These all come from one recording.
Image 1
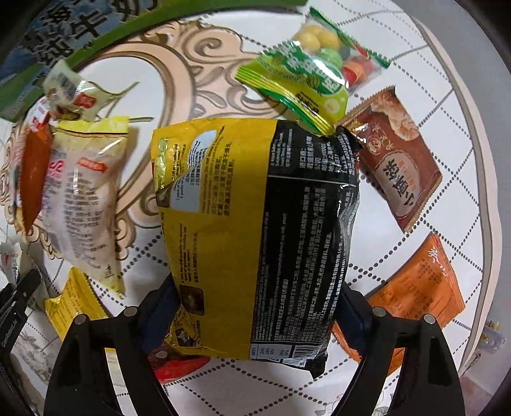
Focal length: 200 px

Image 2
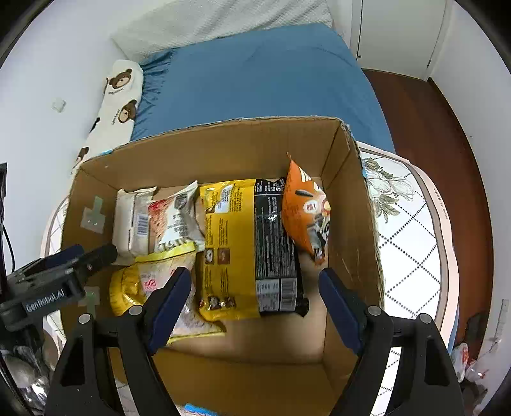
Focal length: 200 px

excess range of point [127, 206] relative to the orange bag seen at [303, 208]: 72 millimetres
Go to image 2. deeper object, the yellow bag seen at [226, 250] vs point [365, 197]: the yellow bag seen at [226, 250]
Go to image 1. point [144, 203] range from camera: 127 millimetres
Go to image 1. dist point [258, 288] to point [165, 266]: 83 millimetres
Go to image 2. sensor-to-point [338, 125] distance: 160 millimetres
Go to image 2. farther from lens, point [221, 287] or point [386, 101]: point [386, 101]
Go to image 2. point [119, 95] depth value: 805 millimetres
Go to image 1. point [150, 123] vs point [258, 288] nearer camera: point [258, 288]
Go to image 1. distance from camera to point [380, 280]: 126 millimetres
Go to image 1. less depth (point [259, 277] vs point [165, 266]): point [259, 277]
